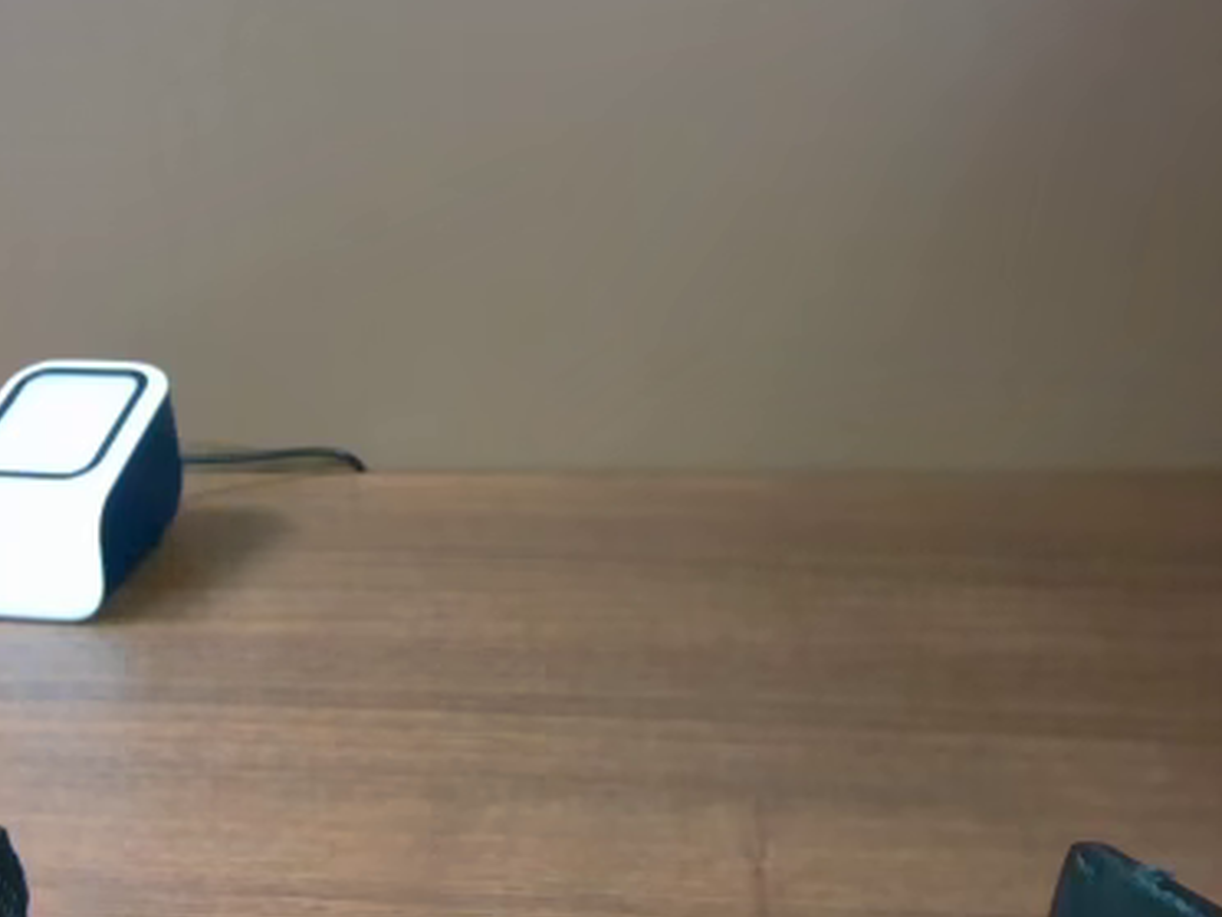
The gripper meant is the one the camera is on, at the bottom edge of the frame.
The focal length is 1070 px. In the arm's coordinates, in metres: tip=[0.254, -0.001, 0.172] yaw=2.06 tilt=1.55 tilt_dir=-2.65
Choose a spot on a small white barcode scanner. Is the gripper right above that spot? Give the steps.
Small white barcode scanner: pixel (54, 497)
Spot straight below the gripper: below the picture
Gap right in the picture ≈ -0.221 m
Gap up in the picture ≈ 0.360 m
Picture right, in the arm's axes = (cos(yaw), sin(yaw)) = (cos(2.06), sin(2.06)) = (-0.470, 0.883)
Picture up, in the arm's axes = (-sin(yaw), cos(yaw)) = (-0.883, -0.470)
Move = gap right × picture right + gap up × picture up = -0.221 × (-0.470, 0.883) + 0.360 × (-0.883, -0.470) = (-0.214, -0.364) m
Target = tip + move = (0.254, -0.001) + (-0.214, -0.364) = (0.040, -0.365) m
Distance to move = √((-0.214)² + (-0.364)²) = 0.422 m
Lined up (within 0.02 m)? 0.422 ≥ 0.02, so no
